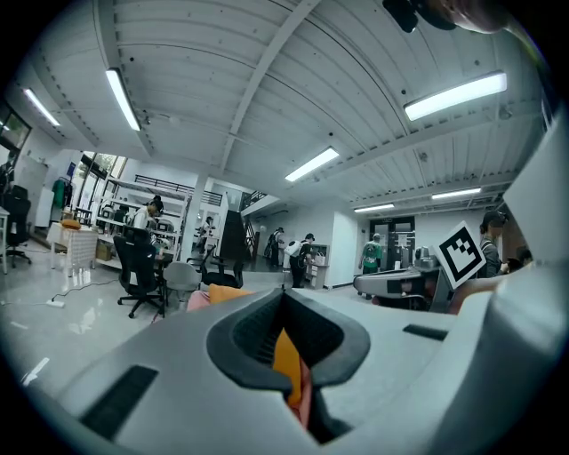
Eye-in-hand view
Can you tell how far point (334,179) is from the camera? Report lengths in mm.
3112 mm
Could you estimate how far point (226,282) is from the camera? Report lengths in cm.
171.6 cm
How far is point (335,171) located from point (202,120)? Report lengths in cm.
259.5 cm
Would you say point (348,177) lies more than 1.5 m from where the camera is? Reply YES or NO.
YES
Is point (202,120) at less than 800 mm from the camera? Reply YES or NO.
NO
